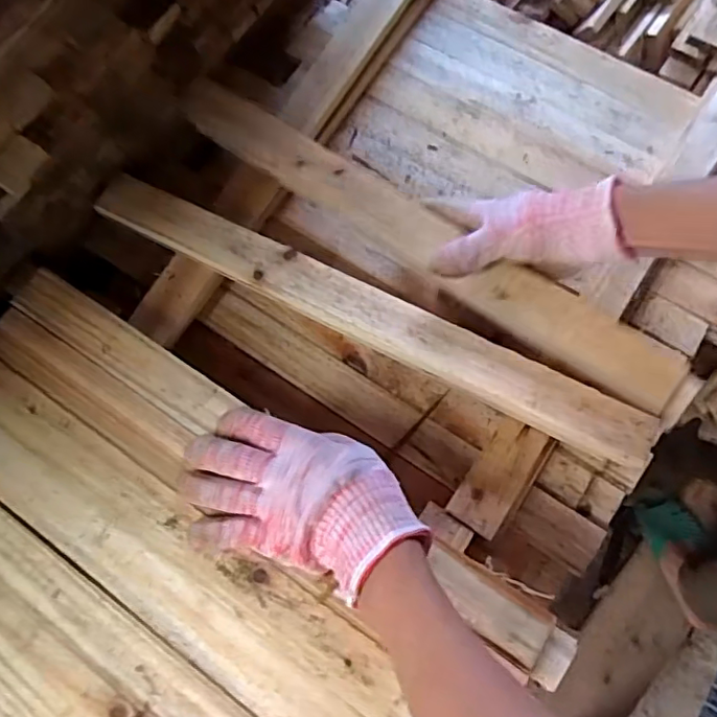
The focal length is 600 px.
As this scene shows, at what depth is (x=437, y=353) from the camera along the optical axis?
0.47m

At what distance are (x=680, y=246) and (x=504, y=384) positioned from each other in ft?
0.50

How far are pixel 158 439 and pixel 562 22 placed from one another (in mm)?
742

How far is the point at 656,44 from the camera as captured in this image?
76.4cm

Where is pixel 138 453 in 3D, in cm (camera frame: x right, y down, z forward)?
(-17.1, 7.3, 46.7)

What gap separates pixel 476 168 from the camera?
1.915 ft

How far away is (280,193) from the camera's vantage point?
0.58 m

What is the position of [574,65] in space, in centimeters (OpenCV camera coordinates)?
(21.9, -29.8, 61.2)

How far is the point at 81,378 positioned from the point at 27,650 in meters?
0.20

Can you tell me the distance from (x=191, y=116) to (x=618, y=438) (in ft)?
1.53

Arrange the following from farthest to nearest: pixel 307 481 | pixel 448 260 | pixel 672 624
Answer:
pixel 672 624, pixel 448 260, pixel 307 481

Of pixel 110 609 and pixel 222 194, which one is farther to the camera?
pixel 222 194

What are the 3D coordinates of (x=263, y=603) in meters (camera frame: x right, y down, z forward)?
(-0.067, 0.173, 0.426)

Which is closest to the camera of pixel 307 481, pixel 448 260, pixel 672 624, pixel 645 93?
pixel 307 481

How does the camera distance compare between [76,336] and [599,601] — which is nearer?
[76,336]

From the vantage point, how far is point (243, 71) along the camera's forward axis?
61.6 centimetres

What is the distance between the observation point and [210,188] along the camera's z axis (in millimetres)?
610

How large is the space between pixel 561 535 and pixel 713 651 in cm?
126.6

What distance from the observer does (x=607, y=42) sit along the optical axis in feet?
2.52

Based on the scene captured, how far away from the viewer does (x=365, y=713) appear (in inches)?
15.67

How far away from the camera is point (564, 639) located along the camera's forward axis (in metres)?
0.42

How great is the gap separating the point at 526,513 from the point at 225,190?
0.41 m

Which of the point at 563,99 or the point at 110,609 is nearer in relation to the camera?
the point at 110,609
